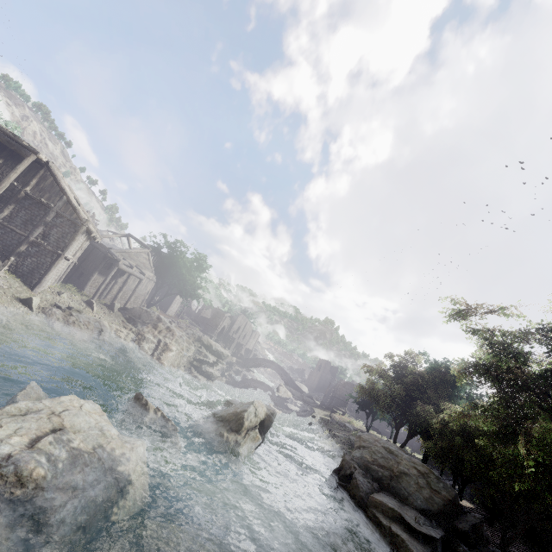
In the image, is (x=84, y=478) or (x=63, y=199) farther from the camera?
(x=63, y=199)

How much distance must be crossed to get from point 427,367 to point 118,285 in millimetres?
38182

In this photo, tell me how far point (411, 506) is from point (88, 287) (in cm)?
3467

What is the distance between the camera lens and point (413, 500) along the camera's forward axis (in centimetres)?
1606

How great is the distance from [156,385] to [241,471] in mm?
10412

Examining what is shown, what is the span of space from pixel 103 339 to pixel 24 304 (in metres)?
6.36

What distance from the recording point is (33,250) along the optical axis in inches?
856

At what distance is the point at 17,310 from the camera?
59.9ft

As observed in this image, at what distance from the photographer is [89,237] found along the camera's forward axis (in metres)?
25.8

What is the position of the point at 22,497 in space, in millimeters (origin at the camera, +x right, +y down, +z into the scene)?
(-5854, 5116, 6383)

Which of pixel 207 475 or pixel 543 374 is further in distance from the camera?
pixel 207 475

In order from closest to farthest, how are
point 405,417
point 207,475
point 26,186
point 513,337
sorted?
1. point 513,337
2. point 207,475
3. point 26,186
4. point 405,417

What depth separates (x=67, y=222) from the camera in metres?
23.0

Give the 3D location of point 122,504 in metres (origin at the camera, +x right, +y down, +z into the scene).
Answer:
(-4.81, 7.16, 8.66)

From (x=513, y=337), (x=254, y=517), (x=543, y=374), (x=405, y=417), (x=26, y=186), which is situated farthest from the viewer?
(x=405, y=417)

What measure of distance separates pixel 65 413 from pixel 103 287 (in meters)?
27.4

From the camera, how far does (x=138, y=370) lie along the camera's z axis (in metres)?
23.0

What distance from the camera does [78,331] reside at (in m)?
21.1

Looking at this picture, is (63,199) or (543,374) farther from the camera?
(63,199)

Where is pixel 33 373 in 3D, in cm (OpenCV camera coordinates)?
(-1204, 481, 1369)

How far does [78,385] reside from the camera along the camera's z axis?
15.1 meters

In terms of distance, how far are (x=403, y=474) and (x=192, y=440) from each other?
13.2 meters

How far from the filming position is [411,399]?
89.5ft
